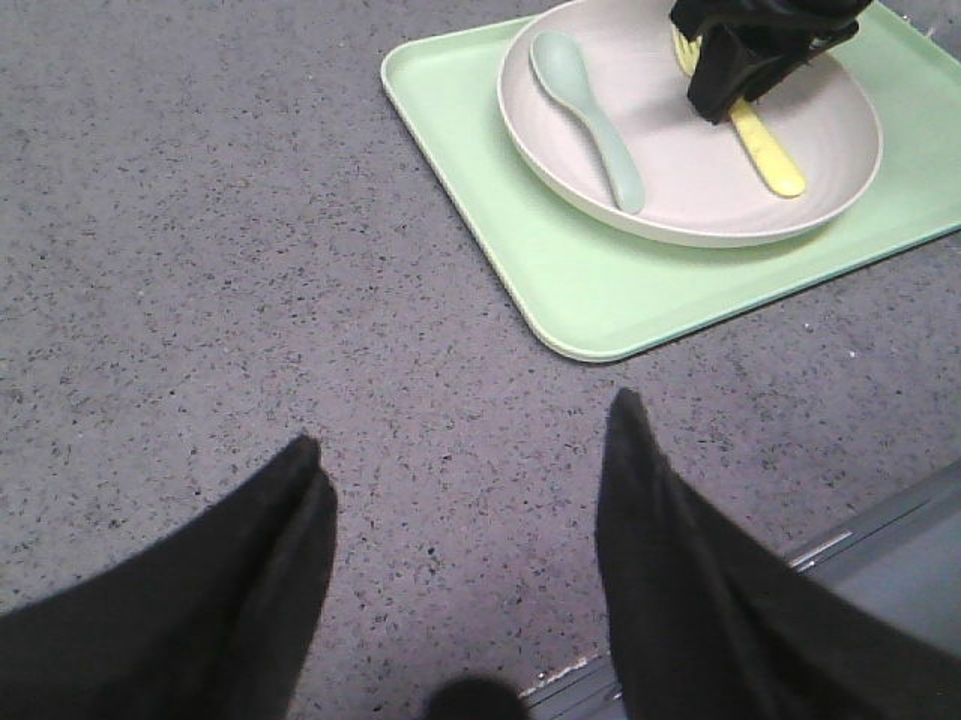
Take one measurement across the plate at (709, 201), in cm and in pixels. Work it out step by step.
Physical size ≈ 21.7 cm
Opposite edges: (500, 66), (866, 189)
Size in pixels = √((866 - 500)² + (189 - 66)²) = 386 px
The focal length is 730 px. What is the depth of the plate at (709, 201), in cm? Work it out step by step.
Depth = focal length × physical size / size in pixels = 730 × 21.7 / 386 = 41.0 cm
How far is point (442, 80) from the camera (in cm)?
47.5
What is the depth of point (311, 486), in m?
0.10
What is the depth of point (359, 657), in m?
0.27
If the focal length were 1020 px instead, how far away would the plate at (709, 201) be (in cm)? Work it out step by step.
Depth = focal length × physical size / size in pixels = 1020 × 21.7 / 386 = 57.3 cm
